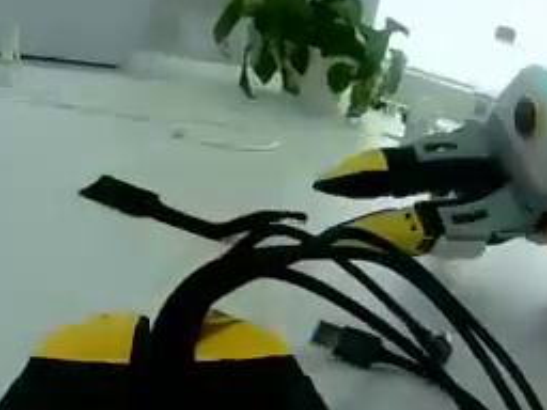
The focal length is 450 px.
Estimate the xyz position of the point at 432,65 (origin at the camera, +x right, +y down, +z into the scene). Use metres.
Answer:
(0.894, -0.697, 2.274)

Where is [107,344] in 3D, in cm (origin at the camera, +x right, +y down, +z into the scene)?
(-3.3, 3.2, 9.0)

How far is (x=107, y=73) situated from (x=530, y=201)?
67.2 centimetres

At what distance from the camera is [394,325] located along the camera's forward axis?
0.770 ft

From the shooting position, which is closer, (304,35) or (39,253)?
(39,253)

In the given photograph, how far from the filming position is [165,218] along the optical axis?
0.281 m

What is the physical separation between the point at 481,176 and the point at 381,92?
66.5 cm

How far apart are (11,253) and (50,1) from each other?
0.600 meters

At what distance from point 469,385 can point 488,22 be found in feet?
7.651

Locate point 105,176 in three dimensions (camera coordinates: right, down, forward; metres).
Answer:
(-0.119, -0.018, 0.306)

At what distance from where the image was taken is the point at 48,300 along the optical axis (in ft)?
0.573

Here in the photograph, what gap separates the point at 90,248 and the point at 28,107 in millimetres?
265

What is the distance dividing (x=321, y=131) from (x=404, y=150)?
0.456 meters

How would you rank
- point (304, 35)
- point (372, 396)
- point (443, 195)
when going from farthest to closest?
point (304, 35)
point (443, 195)
point (372, 396)

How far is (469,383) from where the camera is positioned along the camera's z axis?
0.664ft

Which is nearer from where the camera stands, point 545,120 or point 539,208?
point 545,120

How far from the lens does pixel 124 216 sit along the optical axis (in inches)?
10.61

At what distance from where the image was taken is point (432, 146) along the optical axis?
0.289 metres

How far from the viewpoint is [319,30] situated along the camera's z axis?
2.775 feet

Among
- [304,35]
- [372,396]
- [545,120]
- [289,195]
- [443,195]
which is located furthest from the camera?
[304,35]

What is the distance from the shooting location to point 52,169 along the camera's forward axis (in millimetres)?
294

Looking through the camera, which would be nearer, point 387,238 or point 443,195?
point 387,238

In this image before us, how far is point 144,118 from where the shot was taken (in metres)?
0.502
